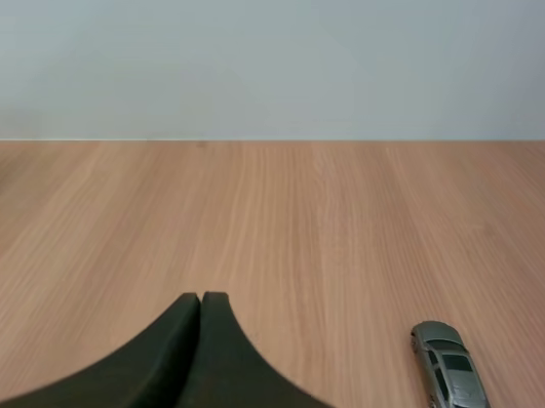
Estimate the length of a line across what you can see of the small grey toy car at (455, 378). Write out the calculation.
Actual size ~ 2.7 cm
Endpoints: (427, 389), (476, 371)
Size in the image = sqrt((476 - 427)**2 + (389 - 371)**2) = 52 px
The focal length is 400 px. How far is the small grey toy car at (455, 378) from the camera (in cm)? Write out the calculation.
Distance from the camera = focal length * actual size / size in the image = 400 * 2.7 / 52 = 20.8 cm
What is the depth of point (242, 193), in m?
0.39
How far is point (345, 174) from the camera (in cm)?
41.3
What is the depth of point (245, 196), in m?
0.39
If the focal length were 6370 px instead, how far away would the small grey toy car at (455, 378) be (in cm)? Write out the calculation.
Distance from the camera = focal length * actual size / size in the image = 6370 * 2.7 / 52 = 330.8 cm
